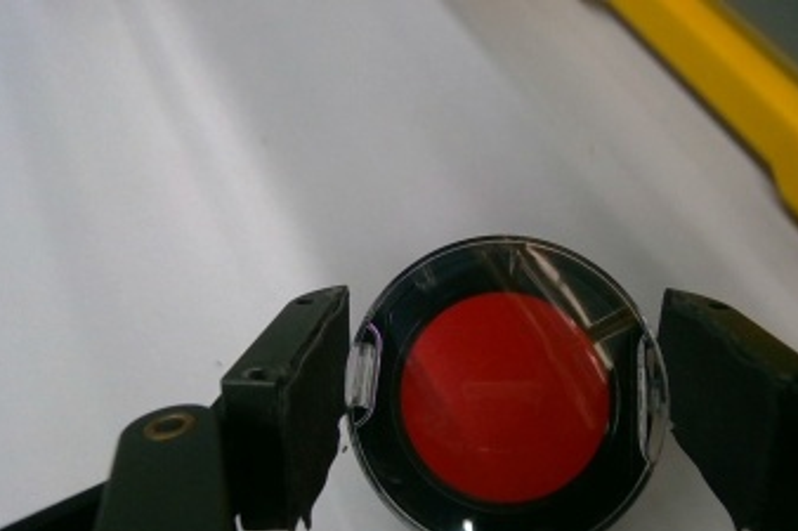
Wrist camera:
Q: Looking at the round red disc, how wide is it, in centimeters?
A: 3.3 centimetres
